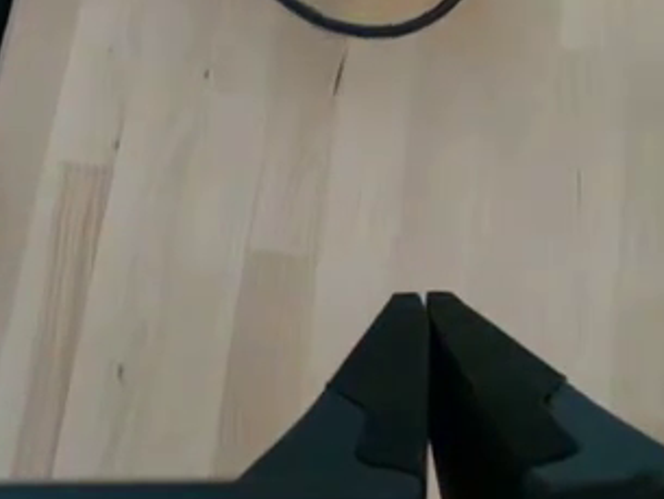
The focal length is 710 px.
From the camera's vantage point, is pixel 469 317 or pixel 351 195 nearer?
pixel 469 317

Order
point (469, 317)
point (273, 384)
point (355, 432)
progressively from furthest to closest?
1. point (273, 384)
2. point (469, 317)
3. point (355, 432)

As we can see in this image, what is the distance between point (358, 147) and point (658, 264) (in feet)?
0.686

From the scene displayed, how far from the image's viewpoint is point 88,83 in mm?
481

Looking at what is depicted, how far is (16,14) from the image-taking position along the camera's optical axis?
19.39 inches

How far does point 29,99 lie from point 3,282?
0.126 meters

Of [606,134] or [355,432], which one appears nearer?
[355,432]

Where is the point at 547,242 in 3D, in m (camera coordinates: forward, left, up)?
(0.448, -0.140, 0.005)

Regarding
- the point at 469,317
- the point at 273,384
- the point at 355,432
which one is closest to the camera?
the point at 355,432

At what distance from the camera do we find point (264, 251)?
456 millimetres

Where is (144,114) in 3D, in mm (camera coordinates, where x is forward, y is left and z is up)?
(475, 127, 92)

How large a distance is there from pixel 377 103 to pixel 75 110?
0.207 meters

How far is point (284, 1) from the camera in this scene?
0.476 metres

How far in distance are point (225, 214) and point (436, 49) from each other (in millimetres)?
182

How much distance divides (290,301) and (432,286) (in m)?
0.091

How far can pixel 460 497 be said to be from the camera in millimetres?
81

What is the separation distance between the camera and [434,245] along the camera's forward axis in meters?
0.451

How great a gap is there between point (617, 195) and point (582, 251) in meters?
0.045

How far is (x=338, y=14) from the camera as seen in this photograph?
0.479 m

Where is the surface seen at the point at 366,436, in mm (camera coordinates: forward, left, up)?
(63, -3, -17)

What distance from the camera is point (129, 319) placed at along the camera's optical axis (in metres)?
0.453

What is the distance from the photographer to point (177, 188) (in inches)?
18.33

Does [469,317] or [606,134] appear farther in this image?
[606,134]
